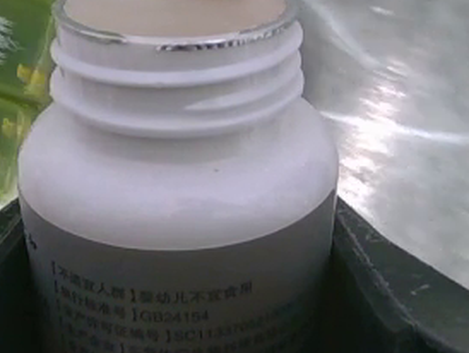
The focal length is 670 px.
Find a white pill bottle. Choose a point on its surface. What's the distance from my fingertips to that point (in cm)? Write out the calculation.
Where the fingertips would meet: pixel (193, 195), depth: about 14.9 cm
White pill bottle: pixel (178, 170), depth: about 8.6 cm
Ahead = object depth - fingertip depth = 8.6 - 14.9 = -6.3 cm
Right of the fingertips: about 0.1 cm
Down from the fingertips: about -1.1 cm
Straight-line distance = sqrt(ahead^2 + right^2 + down^2) = sqrt((-6.3)^2 + 0.1^2 + (-1.1)^2) = 6.4 cm
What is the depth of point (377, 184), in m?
0.198
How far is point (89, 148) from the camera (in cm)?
8.8
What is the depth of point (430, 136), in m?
0.194
